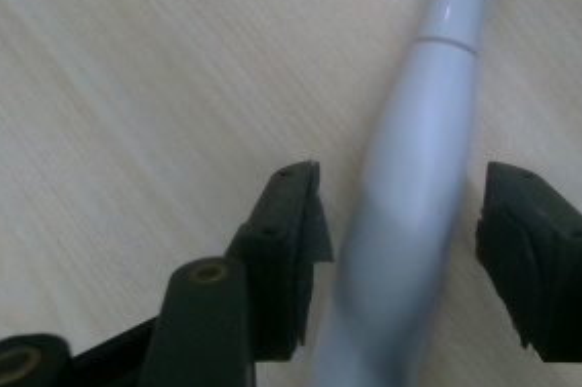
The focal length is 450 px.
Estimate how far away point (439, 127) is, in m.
0.110
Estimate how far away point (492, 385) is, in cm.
12.1
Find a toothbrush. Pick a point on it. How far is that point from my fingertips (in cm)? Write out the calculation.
Where the fingertips would meet: at (395, 191), depth ~ 11.2 cm
Toothbrush: at (373, 330), depth ~ 10.4 cm
Forward = object depth - fingertip depth = 10.4 - 11.2 = -0.8 cm
Right of the fingertips ~ -0.6 cm
Down from the fingertips ~ 3.2 cm
Straight-line distance = sqrt(forward**2 + right**2 + down**2) = sqrt((-0.8)**2 + (-0.6)**2 + 3.2**2) = 3.4 cm
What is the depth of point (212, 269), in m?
0.067
